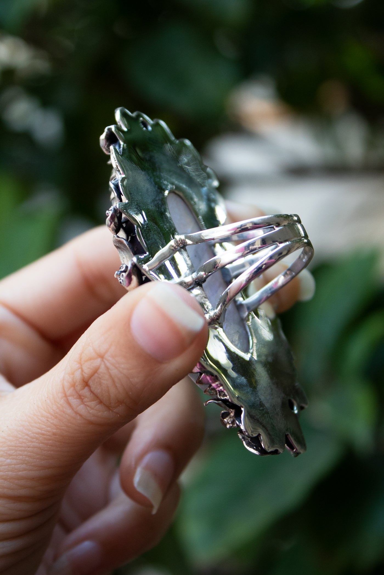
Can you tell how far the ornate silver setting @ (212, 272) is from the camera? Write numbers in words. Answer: Five inches.
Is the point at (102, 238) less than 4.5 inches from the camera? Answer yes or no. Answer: No.
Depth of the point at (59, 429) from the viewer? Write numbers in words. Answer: Five inches.
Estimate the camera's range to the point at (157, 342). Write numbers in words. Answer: Four inches.
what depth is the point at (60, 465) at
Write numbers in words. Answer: Five inches.
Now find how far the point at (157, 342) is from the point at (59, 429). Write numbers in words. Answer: One inch.
